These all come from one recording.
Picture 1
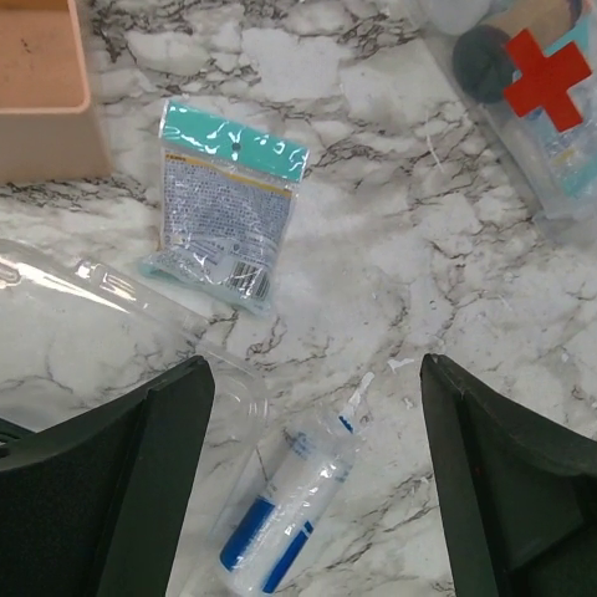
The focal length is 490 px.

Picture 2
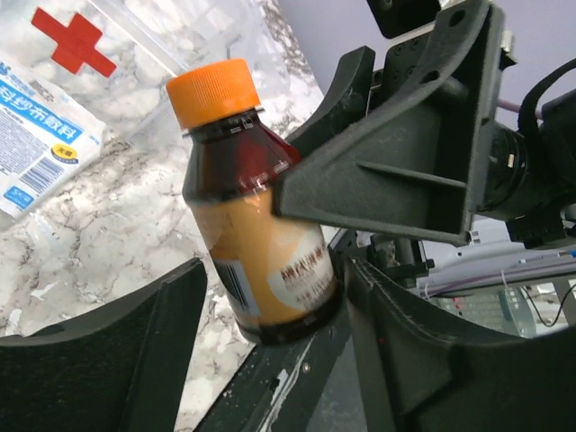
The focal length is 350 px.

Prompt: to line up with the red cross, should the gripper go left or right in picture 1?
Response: right

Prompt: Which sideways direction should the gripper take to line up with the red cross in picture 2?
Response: left

